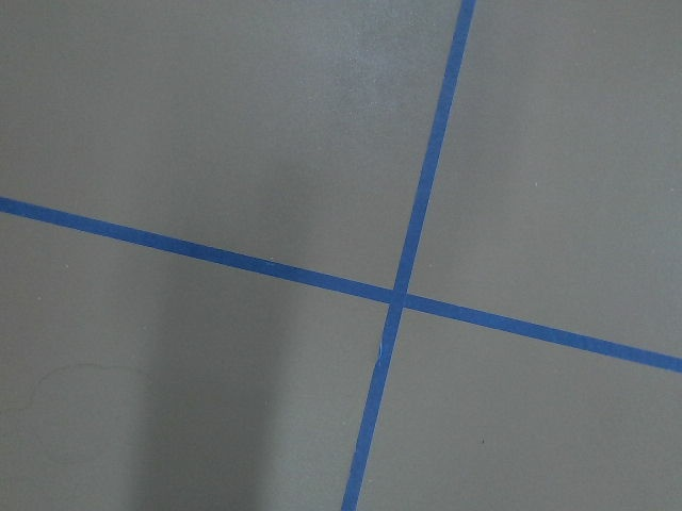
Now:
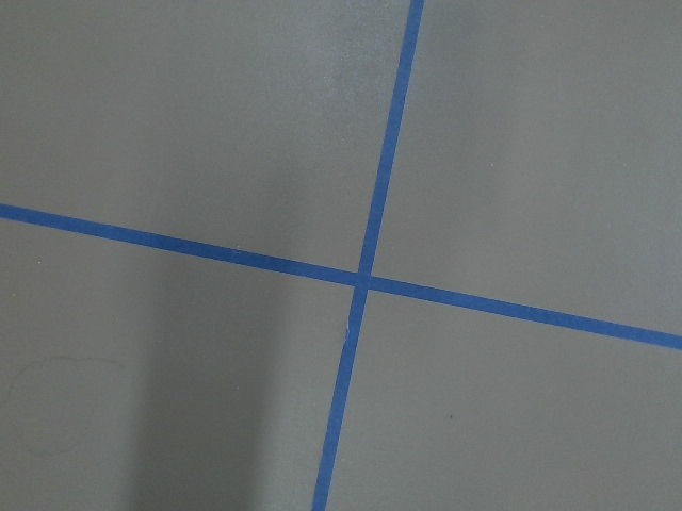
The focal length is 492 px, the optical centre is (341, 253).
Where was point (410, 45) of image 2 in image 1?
[457, 55]
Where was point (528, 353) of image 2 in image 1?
[564, 380]
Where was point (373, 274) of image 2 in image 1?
[409, 291]
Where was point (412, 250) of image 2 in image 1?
[450, 269]
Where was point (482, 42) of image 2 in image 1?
[531, 55]
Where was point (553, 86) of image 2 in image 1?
[603, 104]
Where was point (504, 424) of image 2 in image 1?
[537, 451]
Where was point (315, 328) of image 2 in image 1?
[347, 345]
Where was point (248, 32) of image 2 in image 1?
[290, 36]
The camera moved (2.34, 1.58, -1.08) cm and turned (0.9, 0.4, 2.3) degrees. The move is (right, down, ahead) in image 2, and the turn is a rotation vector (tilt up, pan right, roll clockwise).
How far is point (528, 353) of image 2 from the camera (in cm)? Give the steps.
Same point in image 1: (564, 380)
Lens distortion: small
With the camera's turn undone = (564, 380) rotated by (-0.9, -0.4, -2.3) degrees = (566, 379)
Shift in x = 566 − 528 = 38 px
Pixels from centre = 566 − 341 = 225 px
Depth = (focal length × move right − pixels from centre × move ahead) / shift = (492 × 2.34 − 225 × (-1.08)) / 38 = (1151.28 − (-243)) / 38 = 1394.28 / 38 = 36.7 cm
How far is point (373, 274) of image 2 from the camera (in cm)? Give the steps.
Same point in image 1: (409, 291)
Lens distortion: small
With the camera's turn undone = (409, 291) rotated by (-0.9, -0.4, -2.3) degrees = (407, 296)
Shift in x = 407 − 373 = 34 px
Pixels from centre = 407 − 341 = 66 px
Depth = (focal length × move right − pixels from centre × move ahead) / shift = (492 × 2.34 − 66 × (-1.08)) / 34 = (1151.28 − (-71.28)) / 34 = 1222.56 / 34 = 36.0 cm
